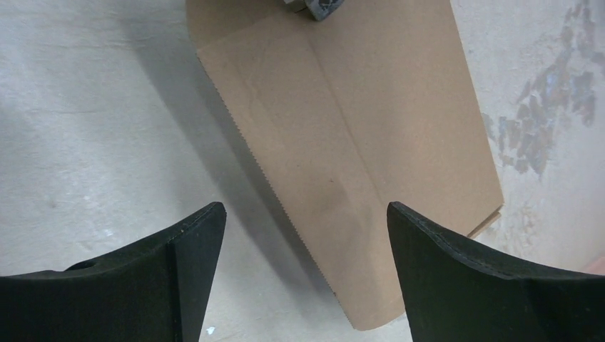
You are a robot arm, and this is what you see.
How far do I shift left or right to line up with the plain brown cardboard paper box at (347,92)? Answer in cm. No need to be exact. Positive means left. -> -2
How far off is the plain brown cardboard paper box from whoever took this picture? Answer in cm. No need to be exact. -> 16
